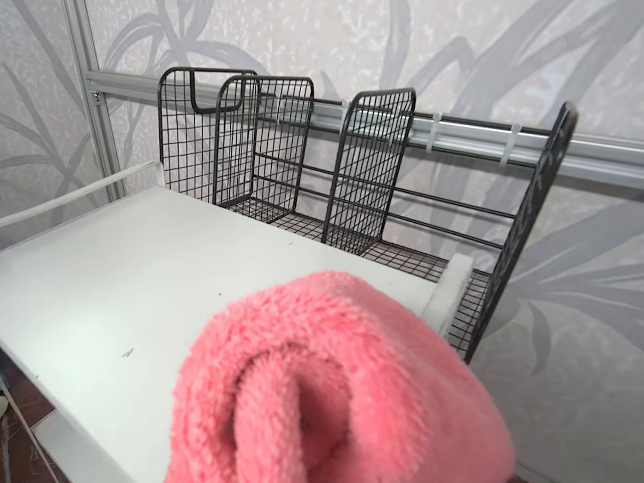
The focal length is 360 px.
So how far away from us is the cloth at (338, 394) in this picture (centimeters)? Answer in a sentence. By my estimate, the cloth at (338, 394) is 7.4 centimeters from the camera.
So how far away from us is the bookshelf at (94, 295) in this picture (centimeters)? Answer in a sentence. By my estimate, the bookshelf at (94, 295) is 20.3 centimeters from the camera.
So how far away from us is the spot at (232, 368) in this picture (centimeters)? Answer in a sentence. By my estimate, the spot at (232, 368) is 7.0 centimeters from the camera.
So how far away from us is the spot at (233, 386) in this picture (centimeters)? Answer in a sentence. By my estimate, the spot at (233, 386) is 6.9 centimeters from the camera.
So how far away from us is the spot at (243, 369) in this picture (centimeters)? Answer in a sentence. By my estimate, the spot at (243, 369) is 7.1 centimeters from the camera.
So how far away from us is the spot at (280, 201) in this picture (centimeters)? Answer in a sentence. By my estimate, the spot at (280, 201) is 57.7 centimeters from the camera.
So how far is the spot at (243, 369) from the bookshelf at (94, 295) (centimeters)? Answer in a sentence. The direct distance between the spot at (243, 369) and the bookshelf at (94, 295) works out to 18.5 centimeters.
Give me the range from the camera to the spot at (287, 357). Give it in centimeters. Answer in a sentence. The spot at (287, 357) sits 7.2 centimeters from the camera.
